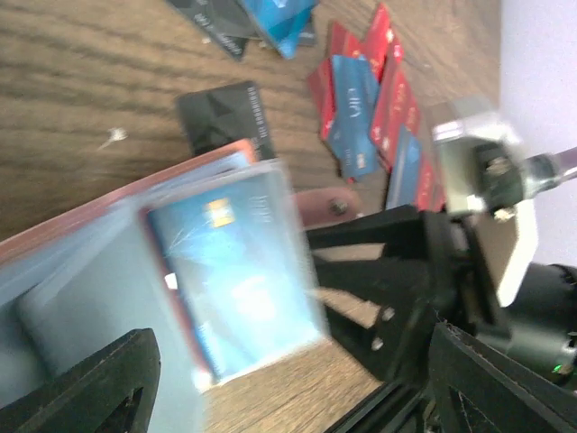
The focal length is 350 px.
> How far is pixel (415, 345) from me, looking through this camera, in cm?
15.3cm
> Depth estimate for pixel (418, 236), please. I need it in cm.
18.7cm
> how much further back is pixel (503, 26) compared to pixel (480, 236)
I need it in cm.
47.3cm
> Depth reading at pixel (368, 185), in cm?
29.0cm
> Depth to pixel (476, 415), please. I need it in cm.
7.8cm
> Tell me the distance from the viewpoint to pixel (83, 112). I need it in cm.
13.0cm
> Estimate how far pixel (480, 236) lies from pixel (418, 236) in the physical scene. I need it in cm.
3.7cm
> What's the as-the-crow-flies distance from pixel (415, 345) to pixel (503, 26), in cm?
69.9cm
